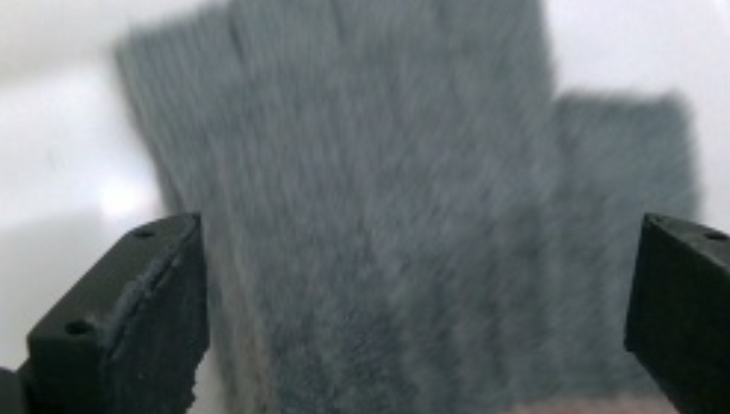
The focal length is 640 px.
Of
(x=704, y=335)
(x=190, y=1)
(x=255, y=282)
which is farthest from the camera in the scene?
(x=190, y=1)

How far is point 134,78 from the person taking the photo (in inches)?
6.20

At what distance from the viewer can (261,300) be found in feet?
0.462

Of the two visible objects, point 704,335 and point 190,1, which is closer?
point 704,335

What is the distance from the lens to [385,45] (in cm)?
15.8

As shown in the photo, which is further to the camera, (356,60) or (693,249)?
(356,60)

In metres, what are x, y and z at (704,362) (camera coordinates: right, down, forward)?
(0.044, 0.020, 0.083)

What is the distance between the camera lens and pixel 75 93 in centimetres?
15.8

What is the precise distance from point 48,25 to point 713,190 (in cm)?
17.3

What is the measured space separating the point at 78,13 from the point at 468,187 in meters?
0.107

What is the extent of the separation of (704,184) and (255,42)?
0.118 metres

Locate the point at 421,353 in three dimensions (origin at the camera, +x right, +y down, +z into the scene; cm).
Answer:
(1.2, 3.2, 14.1)

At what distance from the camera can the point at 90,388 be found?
65 mm

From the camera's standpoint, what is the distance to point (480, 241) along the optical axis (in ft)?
0.483

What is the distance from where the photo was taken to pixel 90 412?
66 mm

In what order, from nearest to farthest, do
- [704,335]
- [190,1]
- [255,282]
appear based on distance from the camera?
[704,335] → [255,282] → [190,1]

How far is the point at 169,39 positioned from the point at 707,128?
138 millimetres

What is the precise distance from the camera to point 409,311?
143 mm

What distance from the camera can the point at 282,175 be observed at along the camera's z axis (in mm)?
150

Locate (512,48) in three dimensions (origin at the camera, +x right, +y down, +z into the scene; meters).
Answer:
(0.037, -0.039, 0.161)

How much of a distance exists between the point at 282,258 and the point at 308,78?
45 millimetres

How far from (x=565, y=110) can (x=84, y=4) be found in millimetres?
124

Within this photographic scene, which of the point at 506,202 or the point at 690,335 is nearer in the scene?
the point at 690,335
